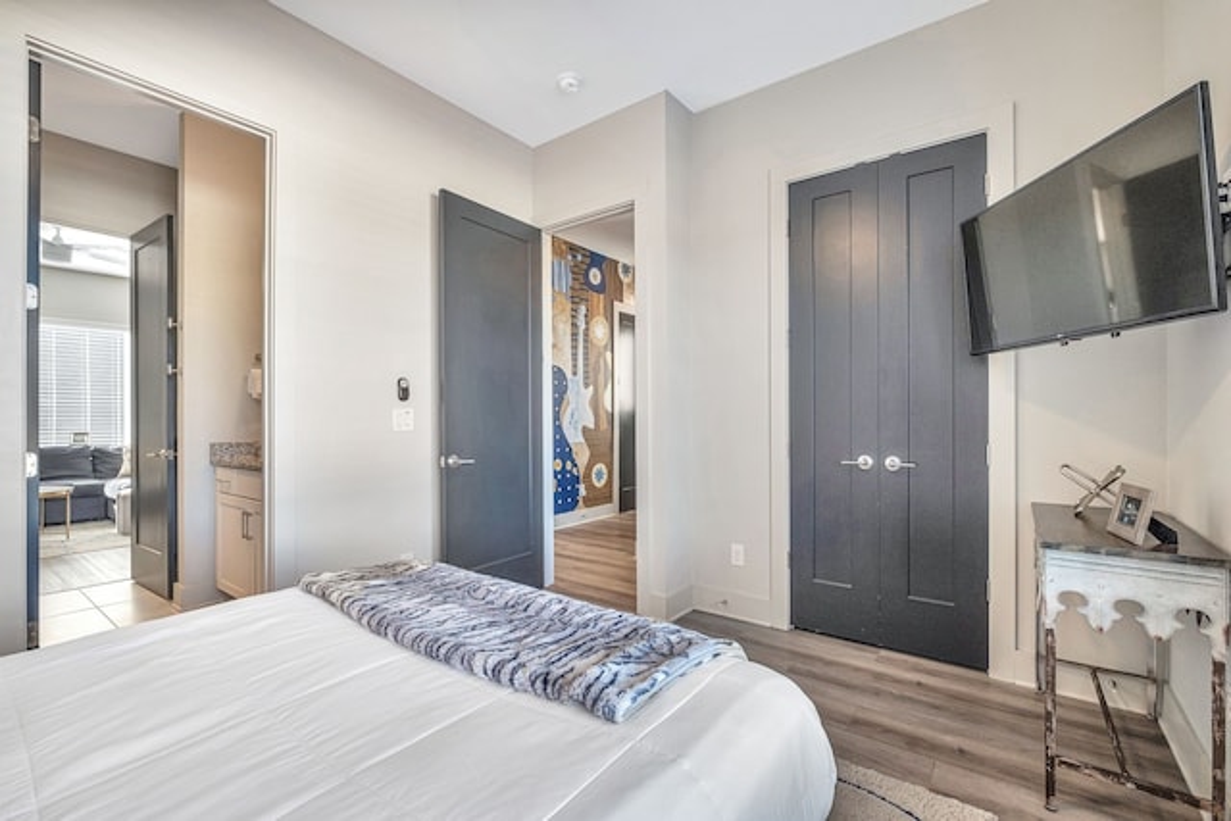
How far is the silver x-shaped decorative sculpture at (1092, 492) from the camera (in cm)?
216.9
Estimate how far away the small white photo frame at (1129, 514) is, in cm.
163.4
